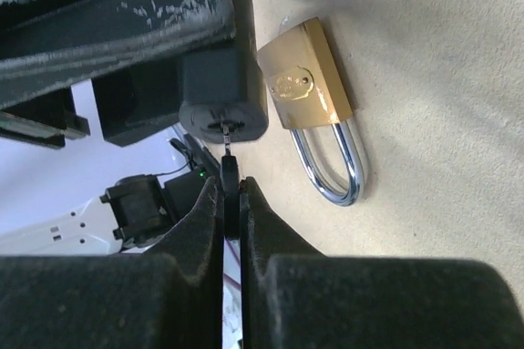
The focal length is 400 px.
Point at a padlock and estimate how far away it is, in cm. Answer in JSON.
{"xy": [296, 59], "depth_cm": 19.5}
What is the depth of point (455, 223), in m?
0.160
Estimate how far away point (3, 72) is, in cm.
10.6
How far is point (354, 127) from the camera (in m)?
0.200
